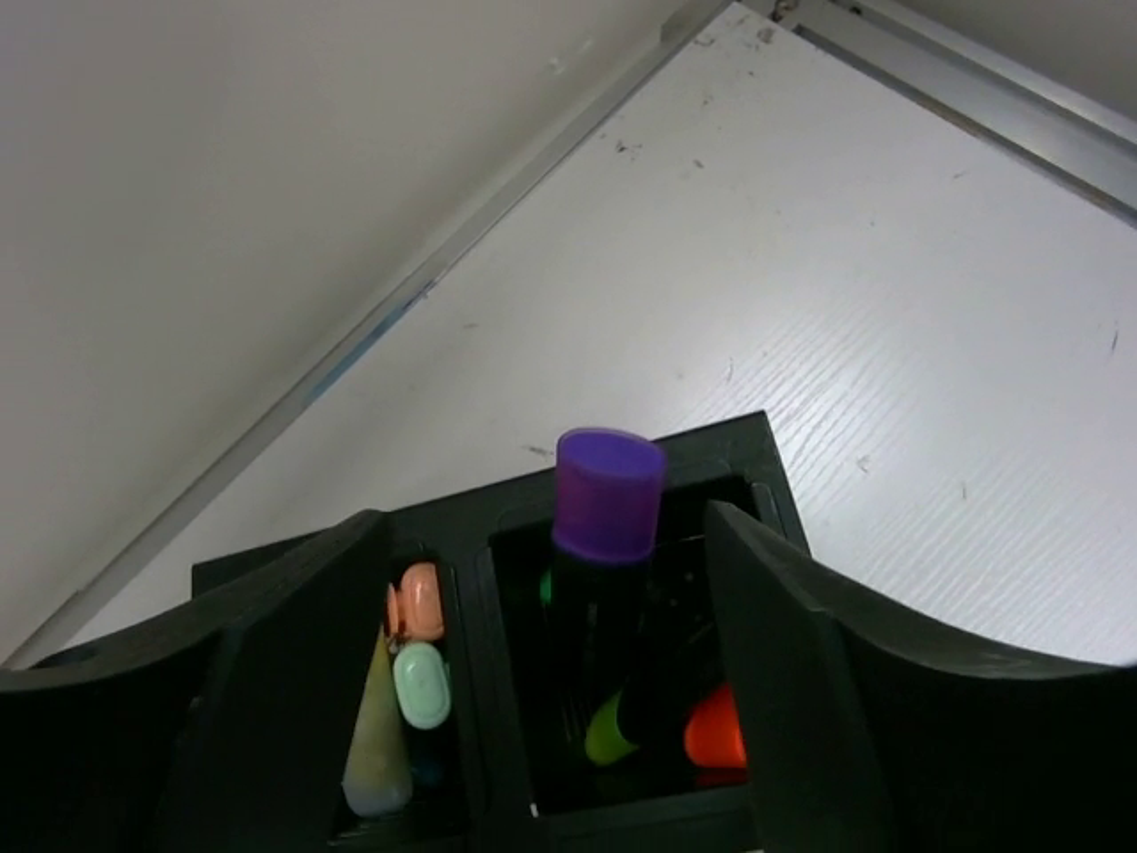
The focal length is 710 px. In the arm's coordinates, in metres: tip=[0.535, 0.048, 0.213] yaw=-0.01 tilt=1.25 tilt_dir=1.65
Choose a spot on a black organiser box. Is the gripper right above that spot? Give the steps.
Black organiser box: pixel (519, 789)
Spot straight below the gripper: (576, 544)
Error right in the picture ≈ -0.023 m
Error up in the picture ≈ -0.057 m
Picture right, in the arm's axes = (cos(yaw), sin(yaw)) = (cos(-0.01), sin(-0.01)) = (1.000, -0.010)
Picture up, in the arm's axes = (-sin(yaw), cos(yaw)) = (0.010, 1.000)
Move = error right * picture right + error up * picture up = -0.023 * (1.000, -0.010) + (-0.057) * (0.010, 1.000) = (-0.024, -0.057) m
New position = tip + move = (0.535, 0.048) + (-0.024, -0.057) = (0.511, -0.009) m
Length of the move = sqrt((-0.024)^2 + (-0.057)^2) = 0.062 m
Lined up (within 0.02 m)? 0.062 >= 0.02, so no
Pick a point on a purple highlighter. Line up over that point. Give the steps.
Purple highlighter: pixel (610, 470)
Spot straight below the gripper: (576, 544)
Error right in the picture ≈ 0.013 m
Error up in the picture ≈ 0.012 m
Picture right, in the arm's axes = (cos(yaw), sin(yaw)) = (cos(-0.01), sin(-0.01)) = (1.000, -0.010)
Picture up, in the arm's axes = (-sin(yaw), cos(yaw)) = (0.010, 1.000)
Move = error right * picture right + error up * picture up = 0.013 * (1.000, -0.010) + 0.012 * (0.010, 1.000) = (0.013, 0.012) m
New position = tip + move = (0.535, 0.048) + (0.013, 0.012) = (0.548, 0.060) m
Length of the move = sqrt(0.013^2 + 0.012^2) = 0.018 m
Lined up already (within 0.02 m)? 0.018 < 0.02, so yes
